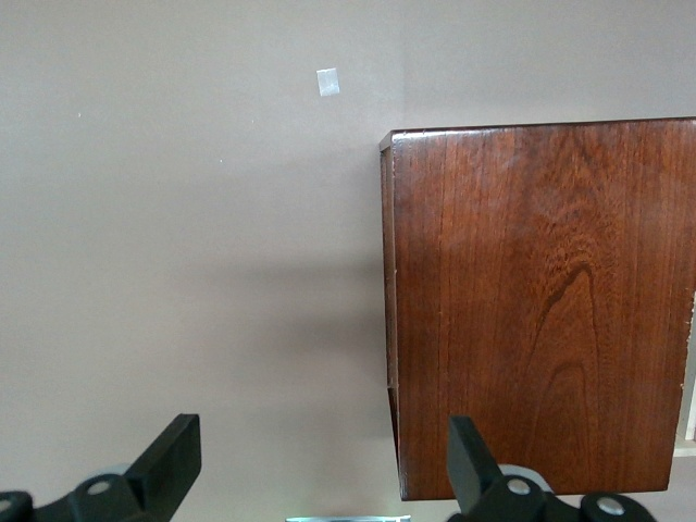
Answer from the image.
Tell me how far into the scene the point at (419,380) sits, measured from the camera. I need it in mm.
375 millimetres
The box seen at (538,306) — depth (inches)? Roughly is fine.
14 inches
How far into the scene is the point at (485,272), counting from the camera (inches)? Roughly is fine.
14 inches
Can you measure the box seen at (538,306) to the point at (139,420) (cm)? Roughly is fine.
58 centimetres
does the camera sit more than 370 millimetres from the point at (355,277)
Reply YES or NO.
YES
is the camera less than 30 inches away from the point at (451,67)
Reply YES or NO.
YES
